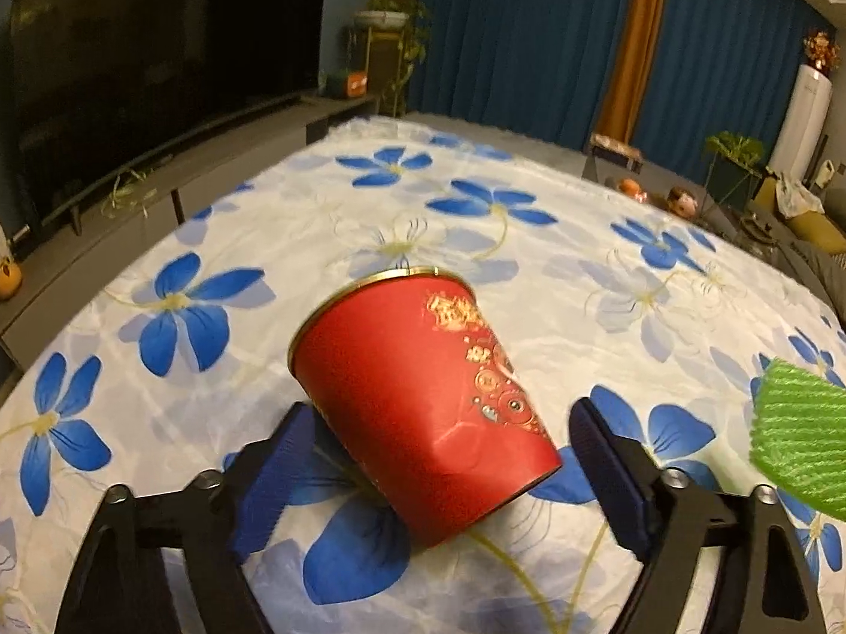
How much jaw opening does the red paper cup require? 0.063 metres
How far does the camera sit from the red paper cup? 0.102 metres
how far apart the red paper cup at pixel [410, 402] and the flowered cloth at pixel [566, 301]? 0.158 metres
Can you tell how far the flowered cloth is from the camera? 0.228 metres
